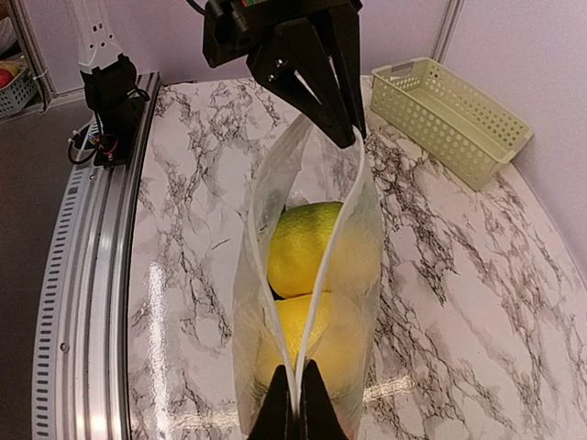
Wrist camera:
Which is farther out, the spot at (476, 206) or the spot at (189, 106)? spot at (189, 106)
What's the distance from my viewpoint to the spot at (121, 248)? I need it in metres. 0.381
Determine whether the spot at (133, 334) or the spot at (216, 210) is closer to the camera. spot at (133, 334)
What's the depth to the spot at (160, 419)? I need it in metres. 0.264
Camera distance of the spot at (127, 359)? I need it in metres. 0.298
